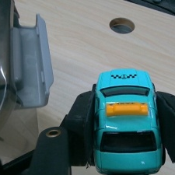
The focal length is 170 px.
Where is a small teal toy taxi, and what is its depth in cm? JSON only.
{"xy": [125, 120], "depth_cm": 7.6}
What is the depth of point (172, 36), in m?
0.32
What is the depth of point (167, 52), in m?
0.30
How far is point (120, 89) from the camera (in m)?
0.09
